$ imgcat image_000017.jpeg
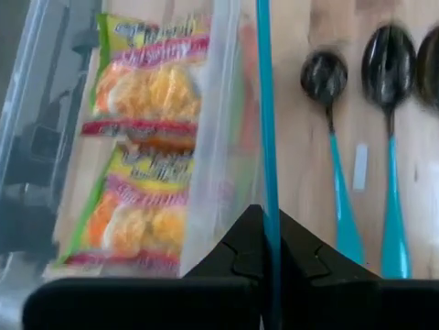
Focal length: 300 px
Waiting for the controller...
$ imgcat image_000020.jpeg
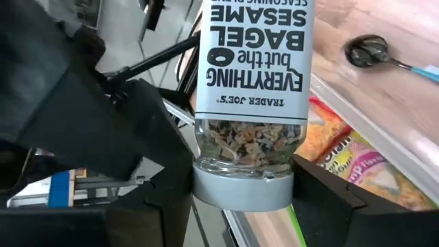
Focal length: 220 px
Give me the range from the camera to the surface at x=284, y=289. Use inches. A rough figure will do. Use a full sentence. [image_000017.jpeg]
Relative to the camera, the surface at x=284, y=289 sits at a depth of 3in.
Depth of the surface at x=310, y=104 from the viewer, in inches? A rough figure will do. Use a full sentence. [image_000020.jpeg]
The distance from the camera to the surface at x=310, y=104 is 11in.
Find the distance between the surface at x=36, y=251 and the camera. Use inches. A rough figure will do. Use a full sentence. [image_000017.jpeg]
The depth of the surface at x=36, y=251 is 10in.
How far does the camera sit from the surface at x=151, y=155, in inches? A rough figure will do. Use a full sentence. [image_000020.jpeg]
Looking through the camera, the surface at x=151, y=155 is about 5in away.
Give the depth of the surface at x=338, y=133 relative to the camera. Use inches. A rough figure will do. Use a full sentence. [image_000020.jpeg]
The surface at x=338, y=133 has a depth from the camera of 10in.
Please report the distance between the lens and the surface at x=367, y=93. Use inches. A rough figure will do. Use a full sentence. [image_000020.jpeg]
In camera coordinates, the surface at x=367, y=93 has a depth of 12in.
